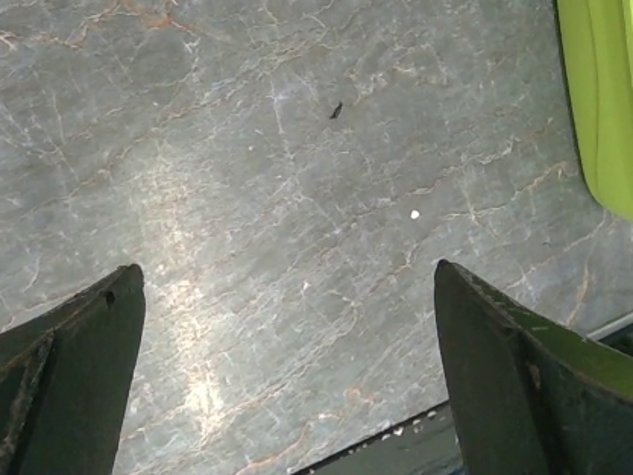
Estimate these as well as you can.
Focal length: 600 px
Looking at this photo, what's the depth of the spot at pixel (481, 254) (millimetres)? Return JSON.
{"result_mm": 469}

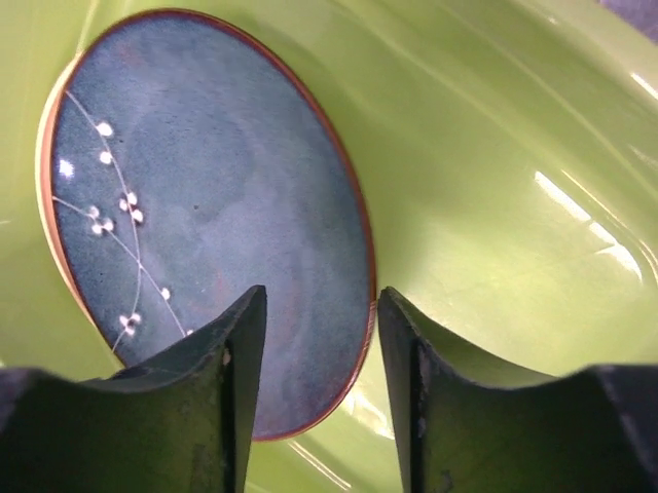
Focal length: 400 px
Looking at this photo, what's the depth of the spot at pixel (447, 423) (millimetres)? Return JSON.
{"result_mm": 68}

